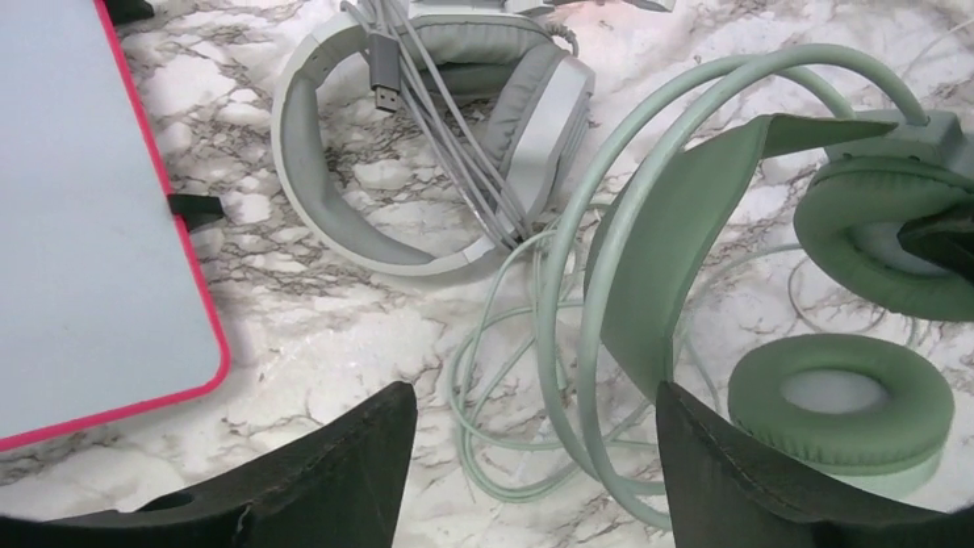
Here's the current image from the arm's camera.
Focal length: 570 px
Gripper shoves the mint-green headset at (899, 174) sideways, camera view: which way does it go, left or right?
Right.
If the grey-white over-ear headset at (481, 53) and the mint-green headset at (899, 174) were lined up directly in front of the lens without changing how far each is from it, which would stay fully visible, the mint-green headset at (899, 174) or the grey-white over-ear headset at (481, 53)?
The mint-green headset.
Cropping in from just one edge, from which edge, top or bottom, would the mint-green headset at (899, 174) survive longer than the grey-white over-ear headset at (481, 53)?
Top.
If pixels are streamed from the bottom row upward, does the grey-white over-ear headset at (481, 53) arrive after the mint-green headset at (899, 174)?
Yes.
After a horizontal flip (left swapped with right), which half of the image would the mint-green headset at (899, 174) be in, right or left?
Left.
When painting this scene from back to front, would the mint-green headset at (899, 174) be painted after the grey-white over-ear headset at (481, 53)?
Yes.
